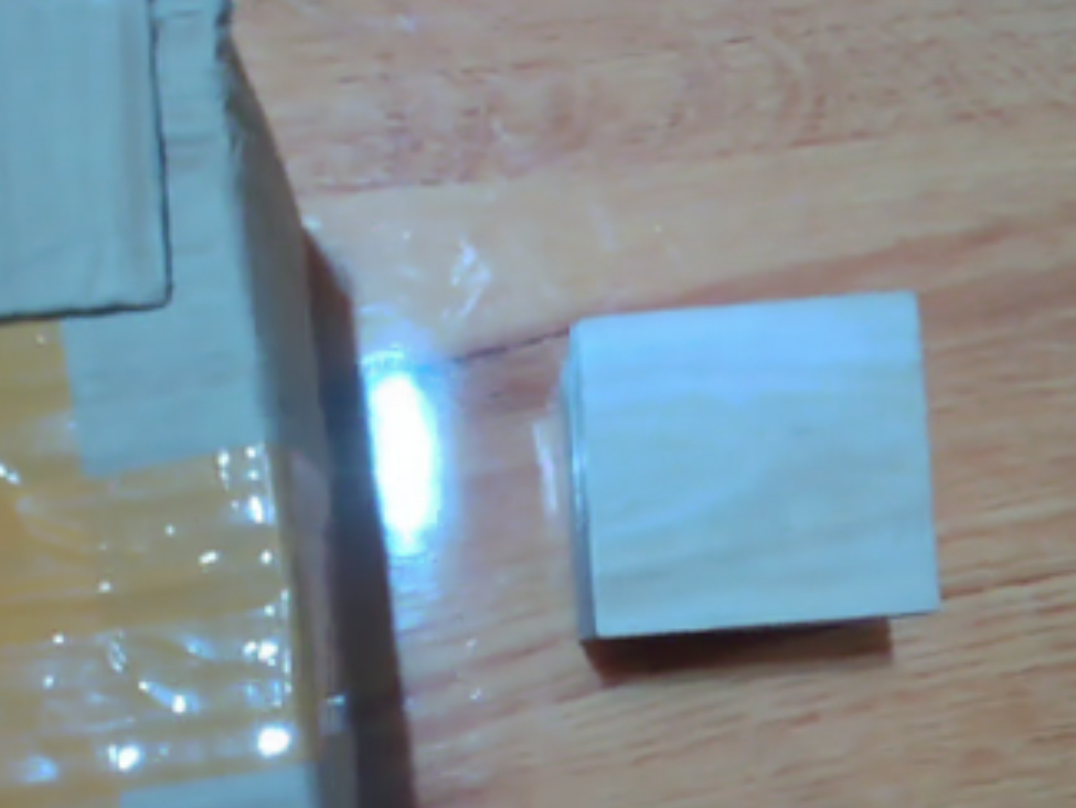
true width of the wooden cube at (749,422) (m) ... 0.063
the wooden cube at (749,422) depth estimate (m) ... 0.265
